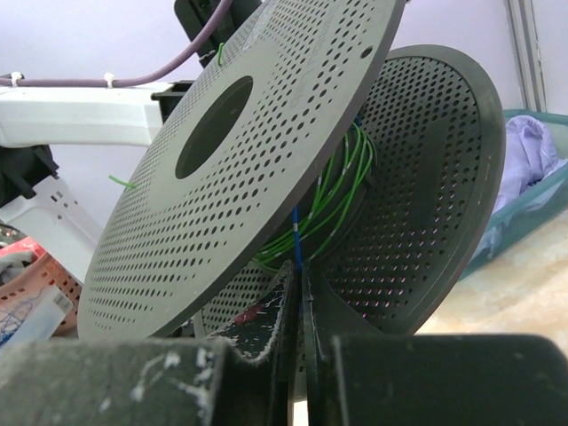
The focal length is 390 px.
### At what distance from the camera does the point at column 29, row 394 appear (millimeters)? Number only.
32

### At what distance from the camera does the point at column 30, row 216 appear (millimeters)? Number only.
455

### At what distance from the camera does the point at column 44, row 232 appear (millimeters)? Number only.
467

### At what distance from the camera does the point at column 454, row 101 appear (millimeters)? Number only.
152

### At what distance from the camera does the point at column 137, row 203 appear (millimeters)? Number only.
194

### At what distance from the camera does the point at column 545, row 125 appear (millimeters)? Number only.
554

